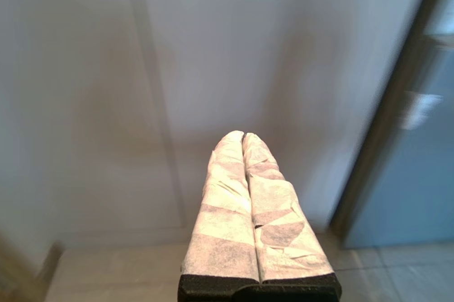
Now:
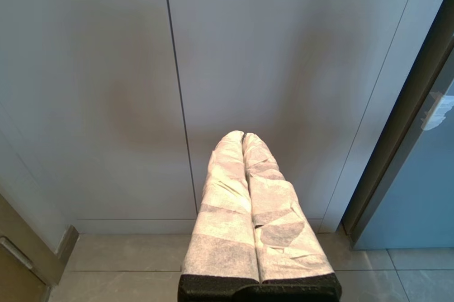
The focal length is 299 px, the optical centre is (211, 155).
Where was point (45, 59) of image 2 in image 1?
[18, 71]
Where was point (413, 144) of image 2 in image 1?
[397, 144]
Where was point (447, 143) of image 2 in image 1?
[430, 141]
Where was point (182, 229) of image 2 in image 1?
[171, 238]
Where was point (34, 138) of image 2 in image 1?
[10, 153]
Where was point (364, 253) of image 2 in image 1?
[353, 252]
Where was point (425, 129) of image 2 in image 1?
[408, 128]
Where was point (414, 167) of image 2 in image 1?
[399, 166]
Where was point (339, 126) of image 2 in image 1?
[324, 128]
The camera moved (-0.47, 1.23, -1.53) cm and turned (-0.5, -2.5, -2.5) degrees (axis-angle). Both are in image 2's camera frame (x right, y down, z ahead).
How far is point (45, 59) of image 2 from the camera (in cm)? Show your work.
Same point in image 1: (18, 71)
Lens distortion: small
Without the rotation = (18, 71) rotated by (0.5, 2.5, 2.5) degrees = (39, 63)
Parallax in x = 39 − 45 = -6 px, too small to triangulate
Depth by eye ≈ 63.5 cm
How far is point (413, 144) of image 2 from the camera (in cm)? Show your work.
Same point in image 1: (397, 144)
Lens distortion: small
Without the rotation = (397, 144) rotated by (0.5, 2.5, 2.5) degrees = (416, 150)
Parallax in y = 150 − 144 = 6 px, too small to triangulate
Depth by eye ≈ 71.2 cm
